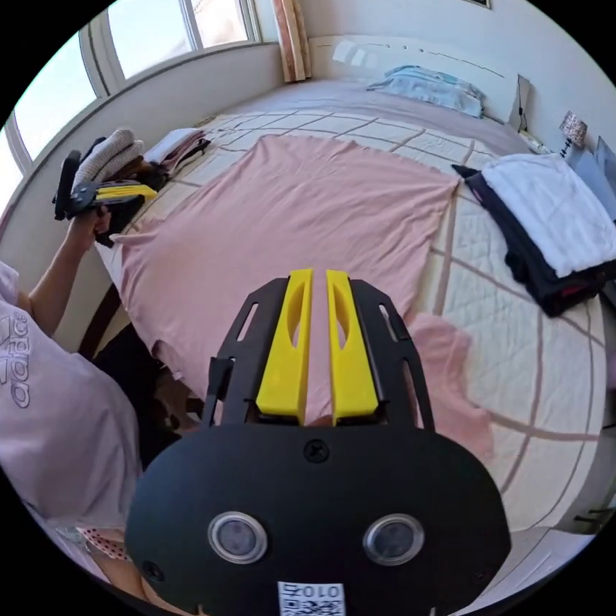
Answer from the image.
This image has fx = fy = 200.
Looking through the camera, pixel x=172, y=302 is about 13.1 inches away.
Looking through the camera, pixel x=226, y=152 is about 22.9 inches away.
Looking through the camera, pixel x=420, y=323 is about 8.9 inches away.
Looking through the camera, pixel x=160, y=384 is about 21.6 inches away.
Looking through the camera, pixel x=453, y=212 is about 12.8 inches away.
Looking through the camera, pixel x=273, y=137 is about 22.1 inches away.
